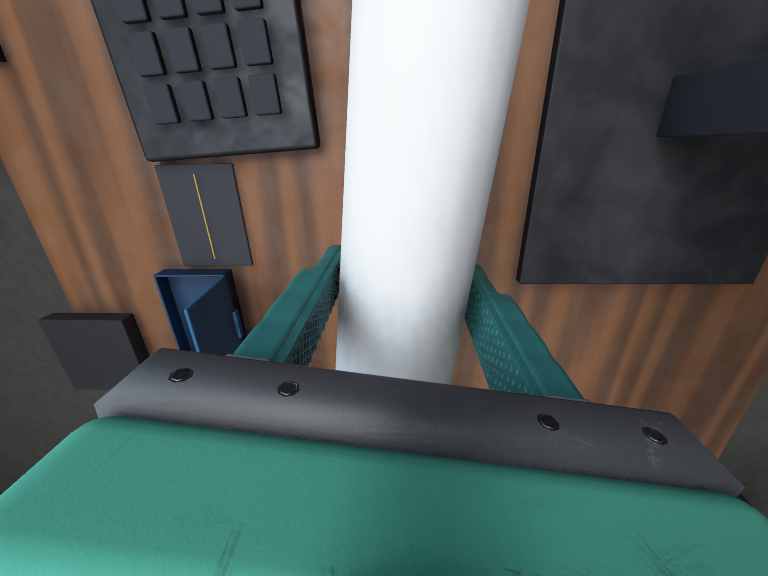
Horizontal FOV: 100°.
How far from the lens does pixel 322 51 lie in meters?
0.308

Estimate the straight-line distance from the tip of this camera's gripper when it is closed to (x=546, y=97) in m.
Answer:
0.245

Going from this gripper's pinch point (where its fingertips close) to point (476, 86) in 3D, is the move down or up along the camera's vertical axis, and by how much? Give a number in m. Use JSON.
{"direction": "up", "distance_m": 0.057}

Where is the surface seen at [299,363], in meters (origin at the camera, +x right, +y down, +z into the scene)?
(-0.030, 0.027, 0.115)

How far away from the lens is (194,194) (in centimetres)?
36.6

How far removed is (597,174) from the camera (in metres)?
0.324

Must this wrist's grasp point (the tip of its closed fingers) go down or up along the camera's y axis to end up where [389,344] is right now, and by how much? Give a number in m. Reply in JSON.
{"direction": "down", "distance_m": 0.036}

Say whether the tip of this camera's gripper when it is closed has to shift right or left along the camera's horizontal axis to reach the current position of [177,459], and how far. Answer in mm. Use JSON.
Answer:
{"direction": "left", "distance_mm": 46}

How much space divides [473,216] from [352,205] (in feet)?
0.165

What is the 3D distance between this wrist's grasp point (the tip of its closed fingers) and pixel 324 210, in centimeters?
19.8

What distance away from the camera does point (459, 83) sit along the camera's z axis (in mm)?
105

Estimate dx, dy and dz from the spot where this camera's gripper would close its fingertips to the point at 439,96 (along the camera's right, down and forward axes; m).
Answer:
(0.006, -0.052, -0.102)

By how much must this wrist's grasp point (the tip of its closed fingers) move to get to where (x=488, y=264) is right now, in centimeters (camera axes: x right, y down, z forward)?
(11.4, -1.7, 17.8)

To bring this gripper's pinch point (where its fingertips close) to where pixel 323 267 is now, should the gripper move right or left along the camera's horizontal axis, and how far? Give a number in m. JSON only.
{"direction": "left", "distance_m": 0.043}

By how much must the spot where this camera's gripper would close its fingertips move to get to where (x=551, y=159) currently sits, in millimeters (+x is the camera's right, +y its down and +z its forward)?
(156, -118, 114)

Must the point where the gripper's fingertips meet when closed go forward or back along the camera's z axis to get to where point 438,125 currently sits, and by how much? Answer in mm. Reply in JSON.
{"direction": "back", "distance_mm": 99}

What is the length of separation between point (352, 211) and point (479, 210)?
5.3cm

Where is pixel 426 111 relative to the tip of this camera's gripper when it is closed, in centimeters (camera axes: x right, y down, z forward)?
(0.2, -4.8, -10.1)

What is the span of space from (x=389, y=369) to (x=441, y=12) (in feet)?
0.428

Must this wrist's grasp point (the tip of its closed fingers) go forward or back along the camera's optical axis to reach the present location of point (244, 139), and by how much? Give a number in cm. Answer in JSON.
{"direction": "forward", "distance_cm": 11.9}
